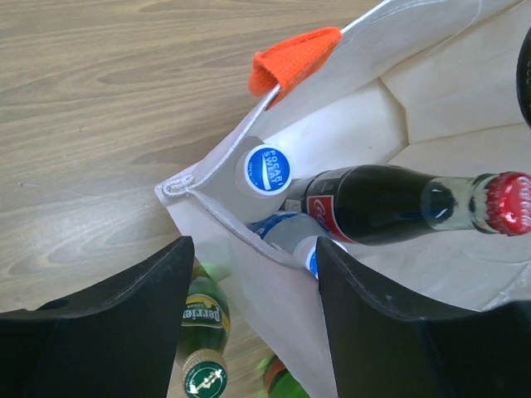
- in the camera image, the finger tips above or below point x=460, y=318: above
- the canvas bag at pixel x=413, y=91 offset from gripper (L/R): right: 18.1 cm
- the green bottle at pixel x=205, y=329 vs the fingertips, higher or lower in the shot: lower
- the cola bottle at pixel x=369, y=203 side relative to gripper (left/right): right
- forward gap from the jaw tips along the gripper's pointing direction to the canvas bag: 26.8 cm
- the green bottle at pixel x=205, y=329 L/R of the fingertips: left
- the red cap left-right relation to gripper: right
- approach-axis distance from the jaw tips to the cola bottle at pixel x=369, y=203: 5.3 cm
